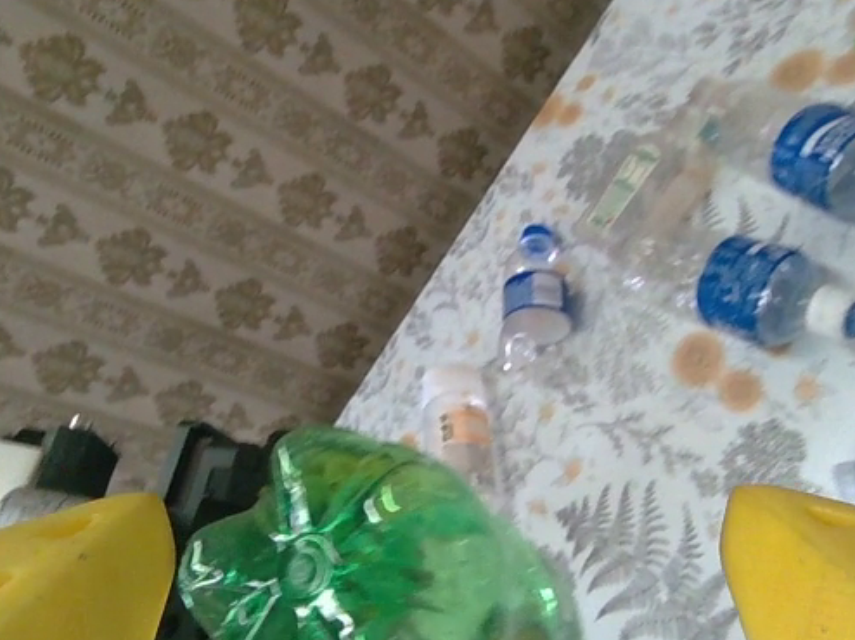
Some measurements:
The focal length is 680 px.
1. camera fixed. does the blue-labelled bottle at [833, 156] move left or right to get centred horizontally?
left
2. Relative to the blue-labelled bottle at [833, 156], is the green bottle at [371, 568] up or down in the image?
down
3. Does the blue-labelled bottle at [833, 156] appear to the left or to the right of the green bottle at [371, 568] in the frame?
right
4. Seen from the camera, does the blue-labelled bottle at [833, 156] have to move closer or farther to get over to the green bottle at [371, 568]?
closer
